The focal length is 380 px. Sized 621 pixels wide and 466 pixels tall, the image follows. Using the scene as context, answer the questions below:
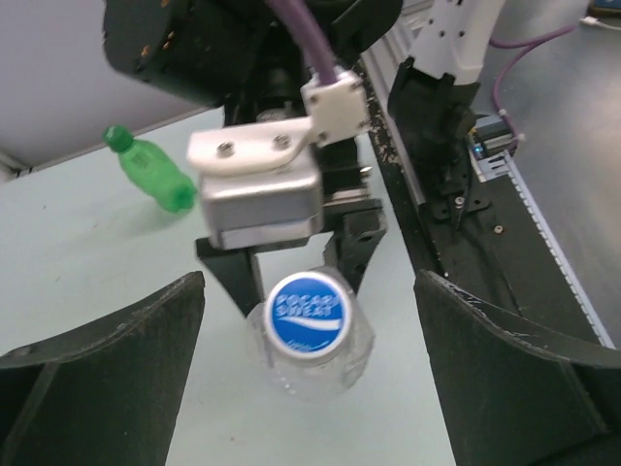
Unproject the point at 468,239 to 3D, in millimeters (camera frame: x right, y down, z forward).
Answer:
(184, 4, 450)

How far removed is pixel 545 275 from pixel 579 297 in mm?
38

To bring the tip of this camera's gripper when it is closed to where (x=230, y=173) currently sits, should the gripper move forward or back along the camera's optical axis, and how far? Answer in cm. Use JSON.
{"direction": "back", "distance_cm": 1.9}

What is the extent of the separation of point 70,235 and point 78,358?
0.660 meters

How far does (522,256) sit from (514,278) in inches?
1.09

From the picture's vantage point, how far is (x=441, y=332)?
11.9 cm

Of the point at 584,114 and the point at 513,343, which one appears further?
the point at 584,114

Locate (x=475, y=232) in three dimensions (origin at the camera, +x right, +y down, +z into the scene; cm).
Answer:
(19.3, -0.4, 45.0)

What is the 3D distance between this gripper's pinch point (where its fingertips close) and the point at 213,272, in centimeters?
7.1

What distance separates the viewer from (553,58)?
1.744ft

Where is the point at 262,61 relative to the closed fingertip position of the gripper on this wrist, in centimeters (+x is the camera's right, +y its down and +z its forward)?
(-2.8, -11.9, 7.0)

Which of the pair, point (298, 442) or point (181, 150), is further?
point (181, 150)

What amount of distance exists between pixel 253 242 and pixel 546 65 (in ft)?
1.880

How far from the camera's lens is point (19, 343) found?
0.553 m

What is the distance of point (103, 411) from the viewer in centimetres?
7.8

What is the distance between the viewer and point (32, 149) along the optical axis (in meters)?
0.769

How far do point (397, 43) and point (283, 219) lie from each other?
59.5cm

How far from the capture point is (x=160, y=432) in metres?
0.107

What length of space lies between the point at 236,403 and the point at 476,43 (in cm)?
45.3

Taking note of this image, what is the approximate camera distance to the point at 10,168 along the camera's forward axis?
76.9 cm

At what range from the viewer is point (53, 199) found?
67.2cm

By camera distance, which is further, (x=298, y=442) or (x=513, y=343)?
(x=298, y=442)

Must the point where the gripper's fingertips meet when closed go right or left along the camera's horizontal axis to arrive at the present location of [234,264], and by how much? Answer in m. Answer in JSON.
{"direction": "left", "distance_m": 0.039}

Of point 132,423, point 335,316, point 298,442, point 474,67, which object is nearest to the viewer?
point 132,423

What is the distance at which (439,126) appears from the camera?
39.6cm

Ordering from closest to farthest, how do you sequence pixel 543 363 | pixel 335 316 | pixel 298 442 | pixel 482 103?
pixel 543 363 < pixel 335 316 < pixel 298 442 < pixel 482 103

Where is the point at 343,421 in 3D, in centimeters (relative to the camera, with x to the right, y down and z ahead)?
(3.1, 19.8, 40.1)
